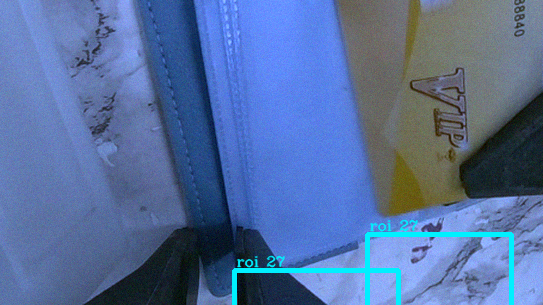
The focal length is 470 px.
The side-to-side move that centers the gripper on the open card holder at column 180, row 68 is 1 cm left.
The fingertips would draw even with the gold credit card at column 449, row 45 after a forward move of 3 cm.
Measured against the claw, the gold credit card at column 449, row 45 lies right.
